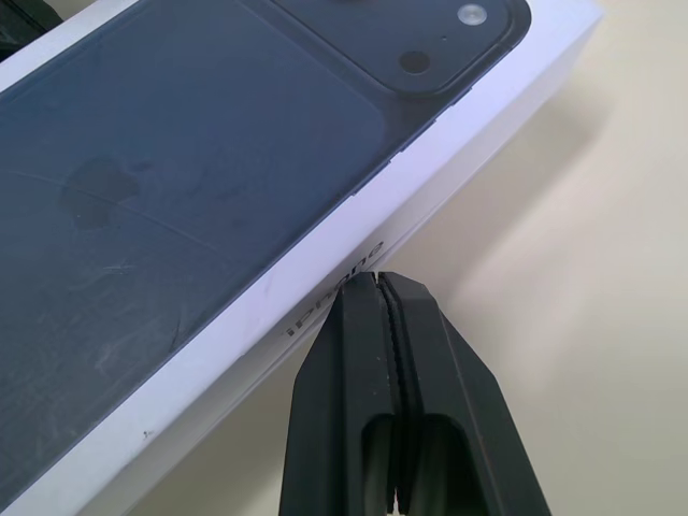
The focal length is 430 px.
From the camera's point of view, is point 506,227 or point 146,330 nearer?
point 146,330

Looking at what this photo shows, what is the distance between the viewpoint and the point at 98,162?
9.2 centimetres

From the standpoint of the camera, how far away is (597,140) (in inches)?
5.15

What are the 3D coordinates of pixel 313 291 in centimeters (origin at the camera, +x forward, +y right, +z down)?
(8.1, -0.5, 0.7)

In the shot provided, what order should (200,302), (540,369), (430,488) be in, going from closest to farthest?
1. (430,488)
2. (200,302)
3. (540,369)

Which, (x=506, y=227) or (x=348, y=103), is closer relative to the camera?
(x=348, y=103)

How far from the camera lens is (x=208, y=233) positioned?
0.283ft

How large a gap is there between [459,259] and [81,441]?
100mm

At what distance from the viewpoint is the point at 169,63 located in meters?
0.099

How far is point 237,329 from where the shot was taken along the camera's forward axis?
0.257 feet

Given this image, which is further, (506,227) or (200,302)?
(506,227)

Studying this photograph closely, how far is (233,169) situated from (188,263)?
0.023m

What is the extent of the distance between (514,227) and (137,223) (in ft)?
0.336

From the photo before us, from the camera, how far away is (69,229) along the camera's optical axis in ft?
0.287

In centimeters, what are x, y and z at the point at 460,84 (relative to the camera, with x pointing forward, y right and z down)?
(9.2, 2.7, -3.8)

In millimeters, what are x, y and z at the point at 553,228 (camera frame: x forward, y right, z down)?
(127, 65, -9)

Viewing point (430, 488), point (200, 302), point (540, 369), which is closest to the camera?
point (430, 488)

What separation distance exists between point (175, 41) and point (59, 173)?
41 mm

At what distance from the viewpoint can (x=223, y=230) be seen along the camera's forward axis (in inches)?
3.40

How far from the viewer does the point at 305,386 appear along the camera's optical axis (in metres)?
0.064

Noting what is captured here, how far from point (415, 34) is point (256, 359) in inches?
3.17

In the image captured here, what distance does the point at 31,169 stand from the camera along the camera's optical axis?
0.092 m

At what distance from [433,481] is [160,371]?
5.0 centimetres
